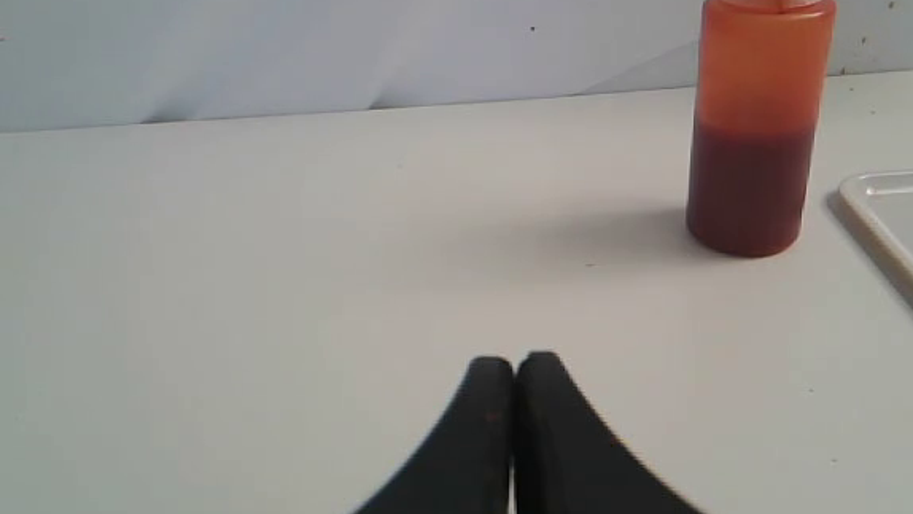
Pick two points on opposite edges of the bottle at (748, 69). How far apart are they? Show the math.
Actual size: about 6.4 cm
Opposite edges: (699, 63), (822, 80)
Apparent size = sqrt((822 - 699)^2 + (80 - 63)^2) = 124 px
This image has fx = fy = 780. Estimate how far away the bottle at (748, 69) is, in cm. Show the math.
Distance from the camera = focal length * actual size / apparent size = 780 * 6.4 / 124 = 40.3 cm
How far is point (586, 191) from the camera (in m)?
0.540
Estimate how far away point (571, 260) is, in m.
0.468
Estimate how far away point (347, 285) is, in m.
0.456
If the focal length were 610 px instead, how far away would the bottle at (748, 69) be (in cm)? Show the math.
Distance from the camera = focal length * actual size / apparent size = 610 * 6.4 / 124 = 31.5 cm
